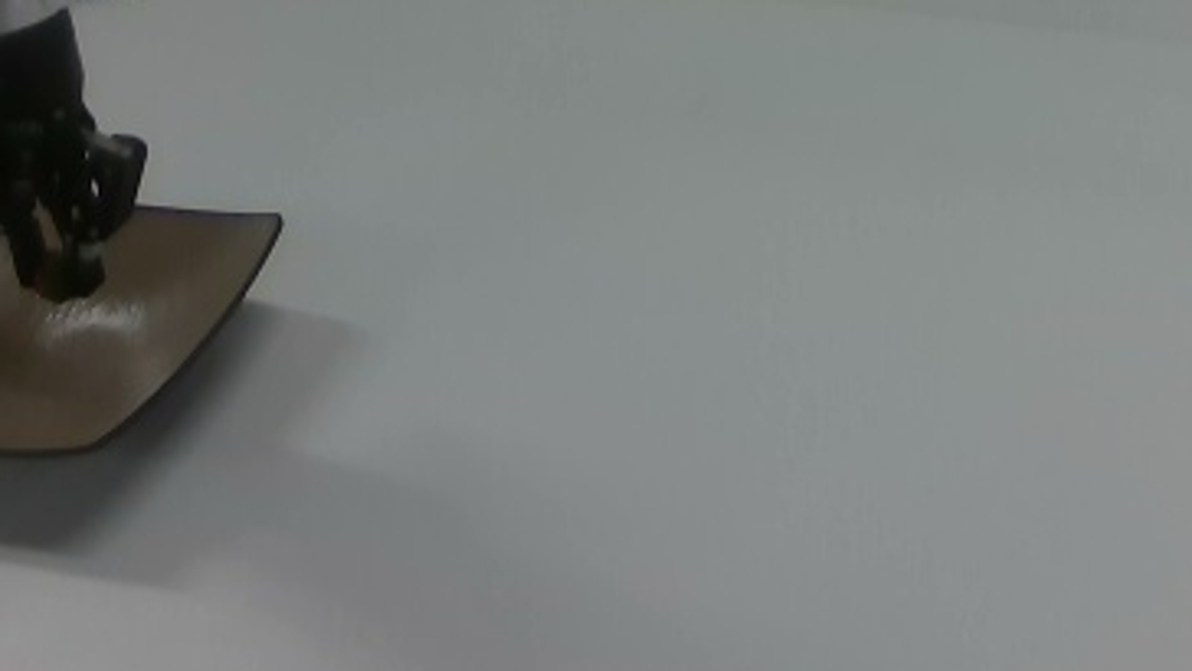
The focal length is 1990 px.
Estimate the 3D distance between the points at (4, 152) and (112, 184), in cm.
6.8
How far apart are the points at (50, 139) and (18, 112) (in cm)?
3.2
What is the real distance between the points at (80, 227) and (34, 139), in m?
0.059
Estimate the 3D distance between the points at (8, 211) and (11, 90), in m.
0.103
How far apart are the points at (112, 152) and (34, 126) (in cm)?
4.5
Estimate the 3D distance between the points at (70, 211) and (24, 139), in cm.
4.8
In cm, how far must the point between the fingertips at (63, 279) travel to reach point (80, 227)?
5.6
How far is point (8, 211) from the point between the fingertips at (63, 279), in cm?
5.7
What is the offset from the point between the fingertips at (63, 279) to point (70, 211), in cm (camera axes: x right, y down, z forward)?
1.7, -4.3, -4.7
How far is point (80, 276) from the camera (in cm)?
112.9
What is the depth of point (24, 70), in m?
1.046
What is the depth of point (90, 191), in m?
1.121
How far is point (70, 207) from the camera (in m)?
1.105
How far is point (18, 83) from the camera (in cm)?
104.7
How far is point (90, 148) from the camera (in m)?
1.085
